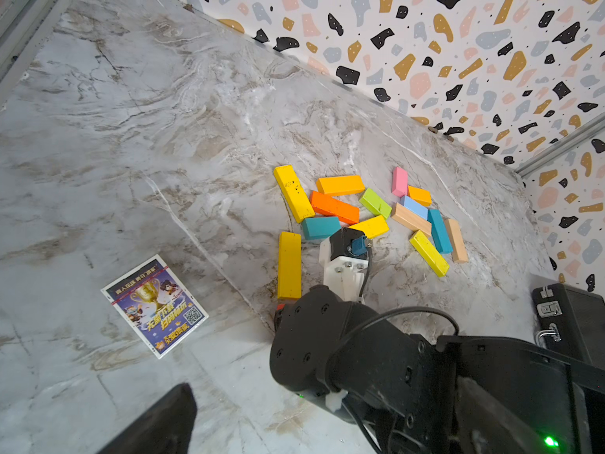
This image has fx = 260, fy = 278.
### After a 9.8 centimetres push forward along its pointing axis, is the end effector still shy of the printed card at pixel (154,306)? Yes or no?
Yes

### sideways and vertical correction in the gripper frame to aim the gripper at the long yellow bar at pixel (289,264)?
Left 4.7 centimetres, then down 10.0 centimetres

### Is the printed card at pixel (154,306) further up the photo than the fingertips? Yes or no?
Yes

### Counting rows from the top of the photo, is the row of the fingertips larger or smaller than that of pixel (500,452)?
Smaller

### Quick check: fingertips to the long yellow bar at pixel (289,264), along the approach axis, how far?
25.3 centimetres

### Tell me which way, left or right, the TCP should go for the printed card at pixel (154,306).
Left

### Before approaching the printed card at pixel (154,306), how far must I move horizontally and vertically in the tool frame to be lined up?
Left 17.9 centimetres, then down 9.1 centimetres

